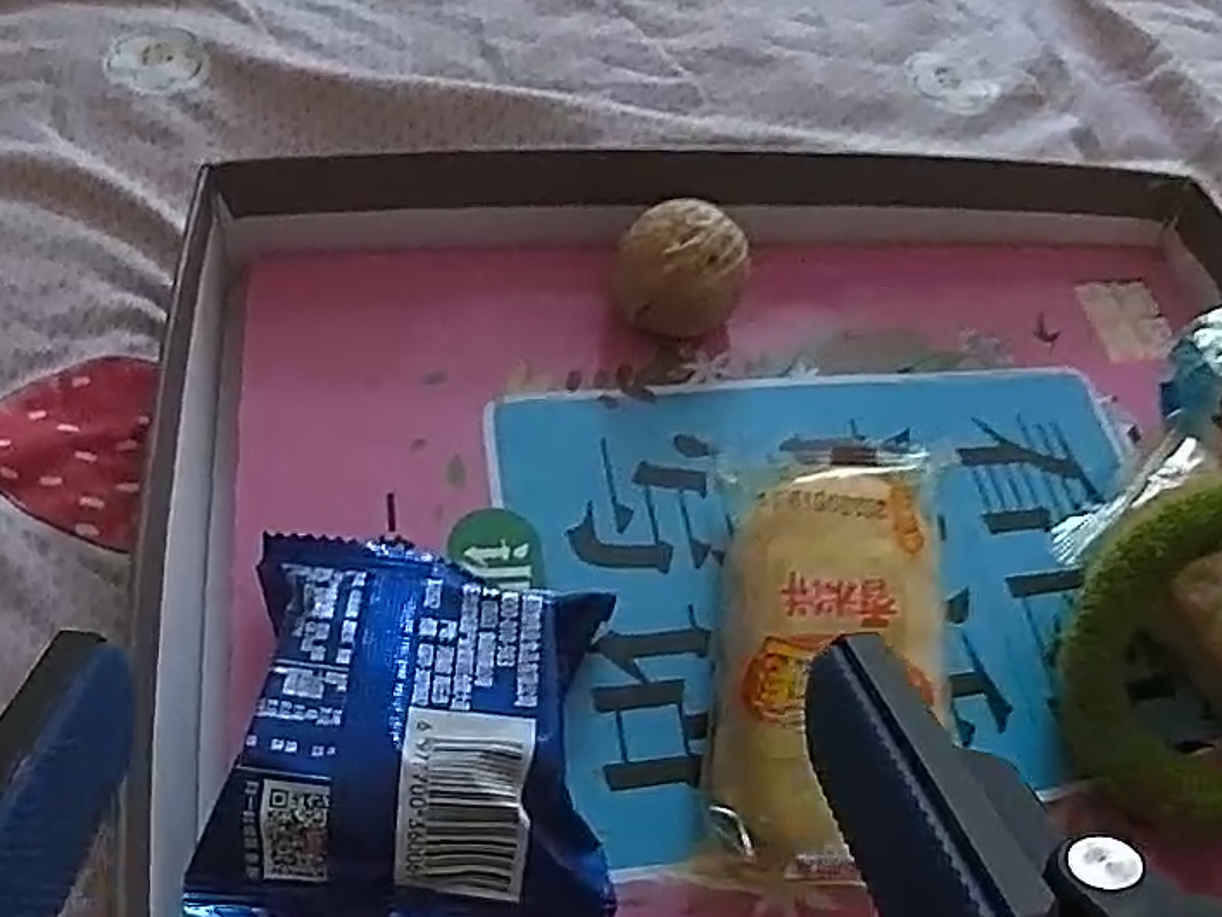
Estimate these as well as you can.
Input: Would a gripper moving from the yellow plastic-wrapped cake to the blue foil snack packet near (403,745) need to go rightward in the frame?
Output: no
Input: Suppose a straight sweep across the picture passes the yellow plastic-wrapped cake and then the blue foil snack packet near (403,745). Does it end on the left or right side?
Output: left
